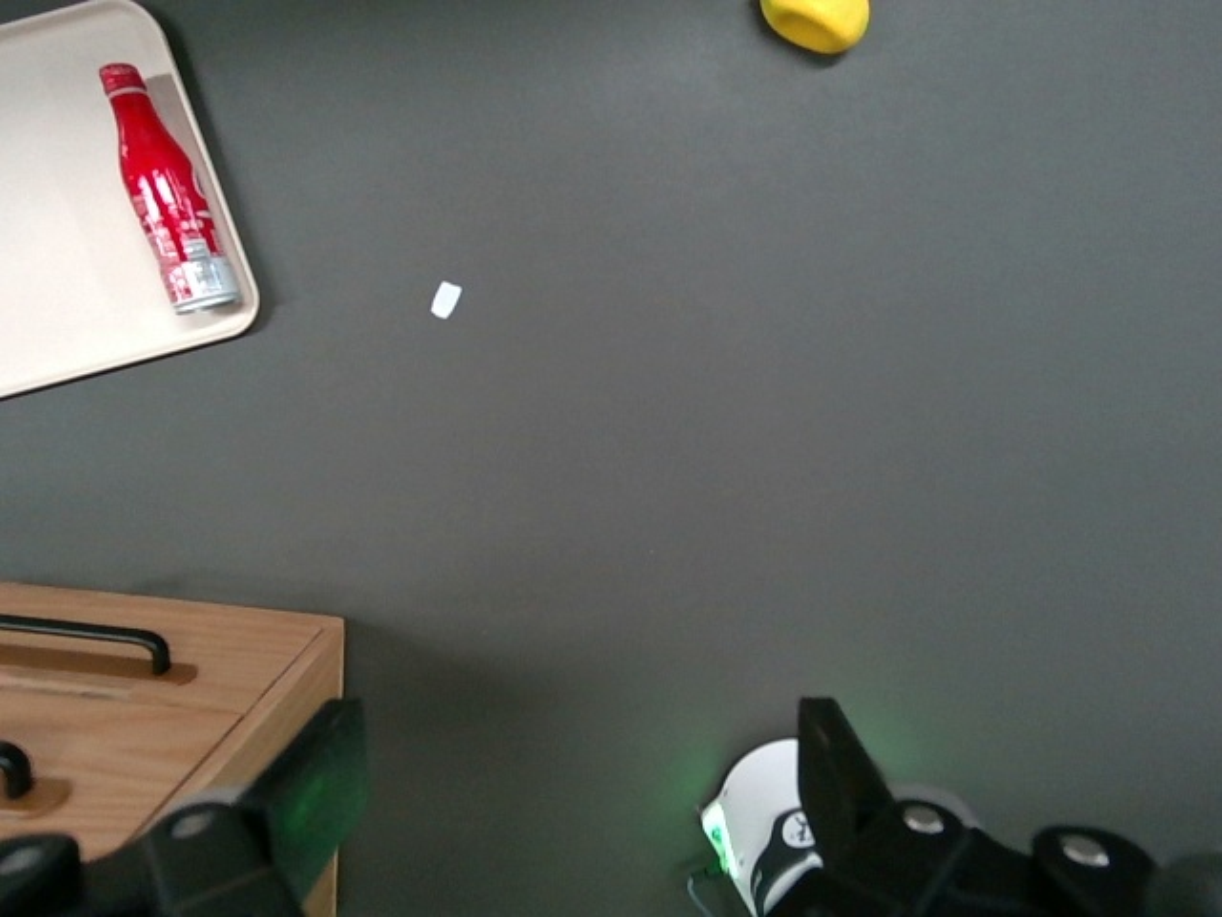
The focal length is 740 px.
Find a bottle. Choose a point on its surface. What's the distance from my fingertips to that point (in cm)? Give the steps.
Where the fingertips would meet: at (573, 712), depth ≈ 15.5 cm
Bottle: at (155, 167), depth ≈ 58.0 cm
Forward = object depth - fingertip depth = 58.0 - 15.5 = 42.5 cm
Right of the fingertips ≈ -36.0 cm
Down from the fingertips ≈ -28.6 cm
Straight-line distance = sqrt(forward^2 + right^2 + down^2) = sqrt(42.5^2 + (-36.0)^2 + (-28.6)^2) = 62.6 cm
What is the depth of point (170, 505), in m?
0.665
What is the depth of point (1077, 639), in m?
0.716
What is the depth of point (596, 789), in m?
0.740
